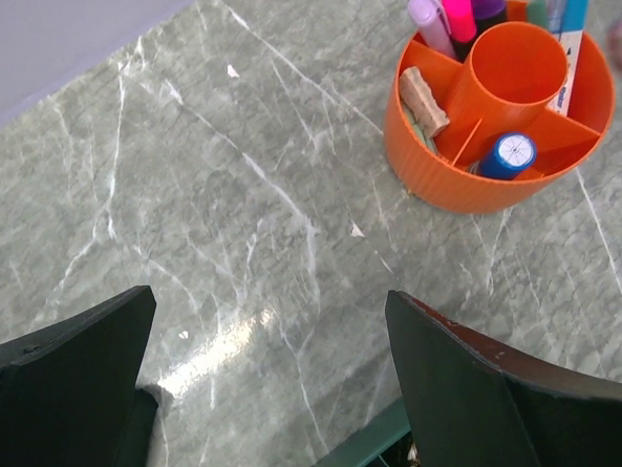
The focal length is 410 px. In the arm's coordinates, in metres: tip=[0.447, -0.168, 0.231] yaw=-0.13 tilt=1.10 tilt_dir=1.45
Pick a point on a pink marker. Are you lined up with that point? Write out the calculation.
Pink marker: pixel (455, 9)
Going straight down, the gripper lands at: (287, 324)
Offset right in the picture: about 0.116 m
Offset up in the picture: about 0.202 m
Picture right, in the arm's axes = (cos(yaw), sin(yaw)) = (cos(-0.13), sin(-0.13)) = (0.992, -0.130)
Picture up, in the arm's axes = (-sin(yaw), cos(yaw)) = (0.130, 0.992)
Move = offset right * picture right + offset up * picture up = 0.116 * (0.992, -0.130) + 0.202 * (0.130, 0.992) = (0.141, 0.185) m
New position = tip + move = (0.447, -0.168) + (0.141, 0.185) = (0.588, 0.017) m
Distance to move = sqrt(0.141^2 + 0.185^2) = 0.233 m
Lined up (within 0.02 m)? 0.233 >= 0.02, so no
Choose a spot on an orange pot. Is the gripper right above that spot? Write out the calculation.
Orange pot: pixel (486, 93)
Going straight down, the gripper lands at: (287, 324)
Offset right in the picture: about 0.132 m
Offset up in the picture: about 0.141 m
Picture right, in the arm's axes = (cos(yaw), sin(yaw)) = (cos(-0.13), sin(-0.13)) = (0.992, -0.130)
Picture up, in the arm's axes = (-sin(yaw), cos(yaw)) = (0.130, 0.992)
Move = offset right * picture right + offset up * picture up = 0.132 * (0.992, -0.130) + 0.141 * (0.130, 0.992) = (0.149, 0.123) m
New position = tip + move = (0.447, -0.168) + (0.149, 0.123) = (0.596, -0.045) m
Distance to move = sqrt(0.149^2 + 0.123^2) = 0.193 m
Lined up (within 0.02 m)? 0.193 >= 0.02, so no
